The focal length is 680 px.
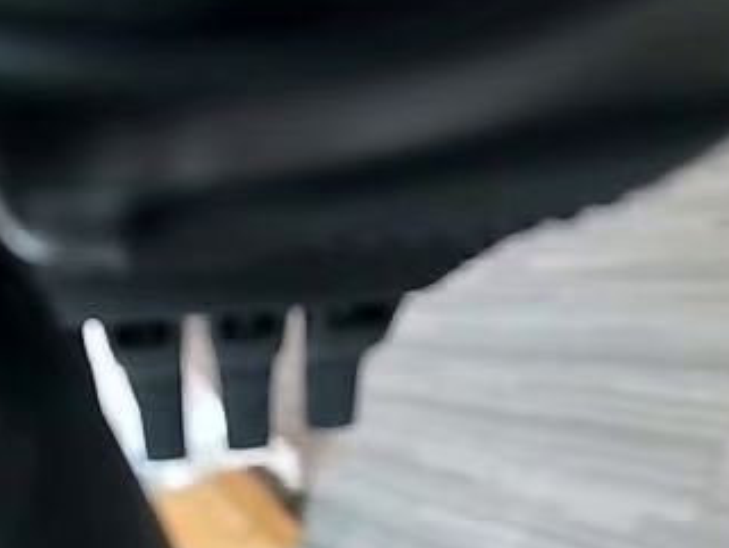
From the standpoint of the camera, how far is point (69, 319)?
0.319 feet

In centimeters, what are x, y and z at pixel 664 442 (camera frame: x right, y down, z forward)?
(36.0, 21.0, 89.5)

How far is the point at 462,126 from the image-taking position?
0.076 m

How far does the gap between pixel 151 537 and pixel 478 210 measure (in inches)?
3.02

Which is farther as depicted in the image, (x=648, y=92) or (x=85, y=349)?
(x=85, y=349)

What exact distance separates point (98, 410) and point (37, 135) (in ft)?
0.193

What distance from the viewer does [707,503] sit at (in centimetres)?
82.5

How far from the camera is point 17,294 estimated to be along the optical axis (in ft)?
0.334

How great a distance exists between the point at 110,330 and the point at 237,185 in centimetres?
6.8

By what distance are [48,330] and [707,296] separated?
1005 mm

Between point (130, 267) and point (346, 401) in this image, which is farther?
point (346, 401)

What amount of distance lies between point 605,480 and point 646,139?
2.979 feet

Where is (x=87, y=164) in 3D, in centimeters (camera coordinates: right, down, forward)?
(-2.8, -1.1, 6.9)

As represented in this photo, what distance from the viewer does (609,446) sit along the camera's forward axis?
92.6 cm

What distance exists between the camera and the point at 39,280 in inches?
3.56

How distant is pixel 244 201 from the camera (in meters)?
0.075

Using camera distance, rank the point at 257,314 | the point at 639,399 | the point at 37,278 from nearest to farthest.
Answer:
the point at 37,278
the point at 257,314
the point at 639,399

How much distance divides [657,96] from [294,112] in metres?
0.038

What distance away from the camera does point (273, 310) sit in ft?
0.391

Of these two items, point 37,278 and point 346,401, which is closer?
point 37,278

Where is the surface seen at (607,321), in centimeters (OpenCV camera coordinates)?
(33.8, 7.3, 104.7)

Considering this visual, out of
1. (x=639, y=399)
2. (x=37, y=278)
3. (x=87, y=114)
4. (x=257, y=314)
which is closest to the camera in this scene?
(x=87, y=114)

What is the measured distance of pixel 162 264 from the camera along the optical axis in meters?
0.080
